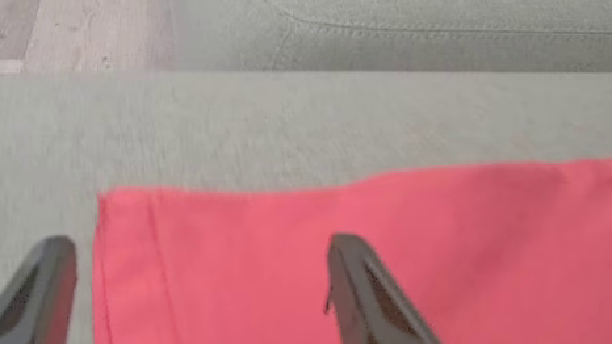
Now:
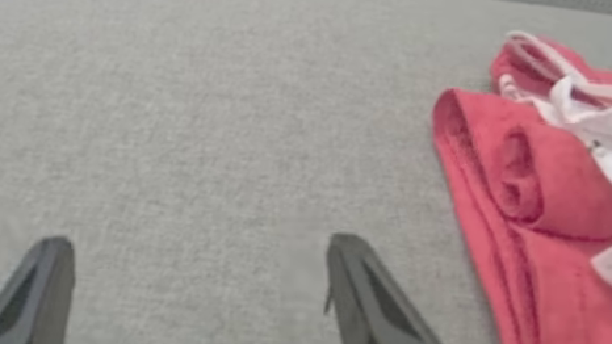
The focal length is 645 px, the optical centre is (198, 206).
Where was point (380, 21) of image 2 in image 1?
[281, 177]
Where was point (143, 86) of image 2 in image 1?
out of view
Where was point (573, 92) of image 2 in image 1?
moved
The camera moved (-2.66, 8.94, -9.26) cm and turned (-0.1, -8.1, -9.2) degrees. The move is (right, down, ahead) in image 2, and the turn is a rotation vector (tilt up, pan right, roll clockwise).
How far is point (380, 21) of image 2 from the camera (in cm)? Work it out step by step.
Same point in image 1: (281, 177)
Lens distortion: small
With the camera's turn undone = (281, 177) rotated by (0.1, 8.1, 9.2) degrees = (379, 197)
Parallax in y = 197 - 21 = 176 px
Pixels from centre = 197 - 206 = -9 px
Depth = (focal length * move down - pixels from centre * move ahead) / parallax = (645 * 8.94 - (-9) * (-9.26)) / 176 = (5766.3 - 83.34) / 176 = 5682.96 / 176 = 32.3 cm
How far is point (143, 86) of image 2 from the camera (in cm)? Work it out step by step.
Same point in image 1: out of view, so can't triangulate
Estimated depth: about 25.2 cm
